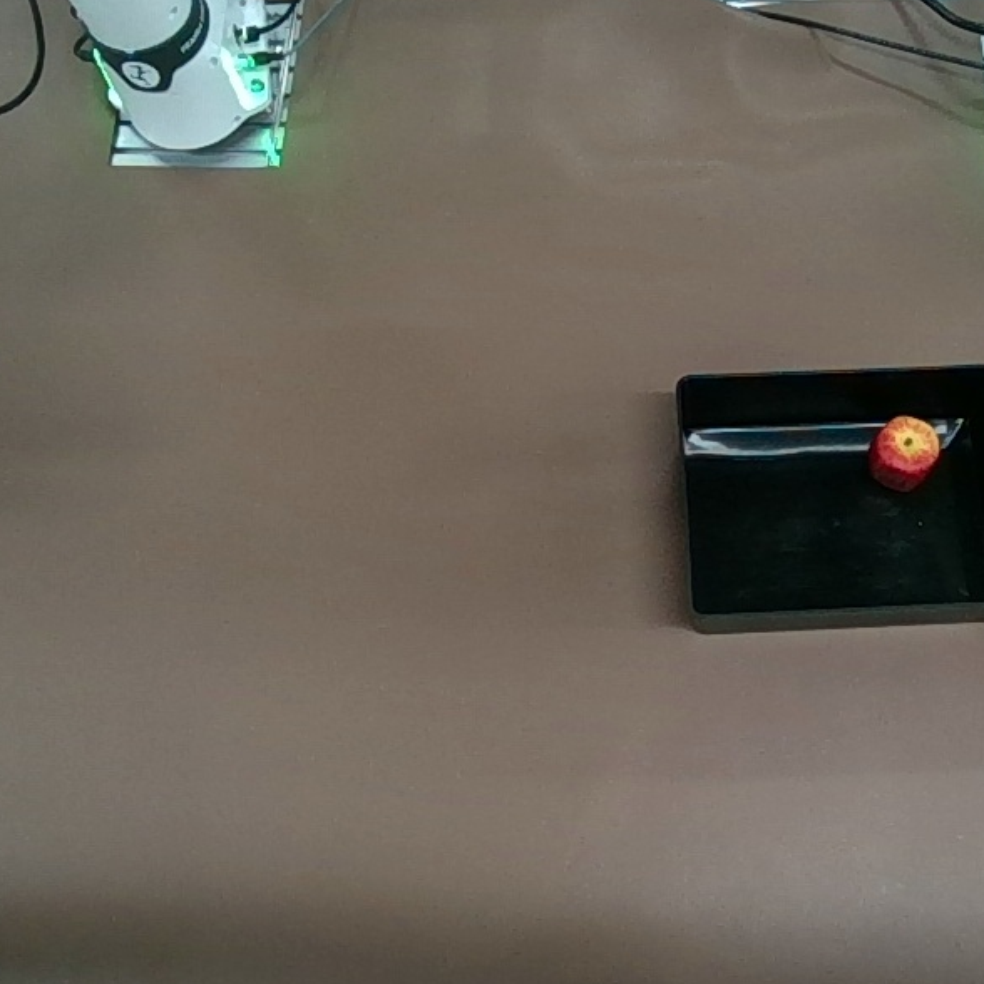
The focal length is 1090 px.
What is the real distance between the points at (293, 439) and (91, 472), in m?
0.210
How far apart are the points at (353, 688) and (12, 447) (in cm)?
45.8
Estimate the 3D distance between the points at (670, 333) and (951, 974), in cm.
69.4
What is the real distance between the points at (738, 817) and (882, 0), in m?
0.995
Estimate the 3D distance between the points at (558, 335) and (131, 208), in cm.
51.5
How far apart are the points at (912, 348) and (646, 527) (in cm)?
35.7
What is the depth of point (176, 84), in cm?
119.2
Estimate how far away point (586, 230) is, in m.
1.223
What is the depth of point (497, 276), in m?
1.212
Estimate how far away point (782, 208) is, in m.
1.237
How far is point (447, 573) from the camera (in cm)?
110.3
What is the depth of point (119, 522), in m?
1.120
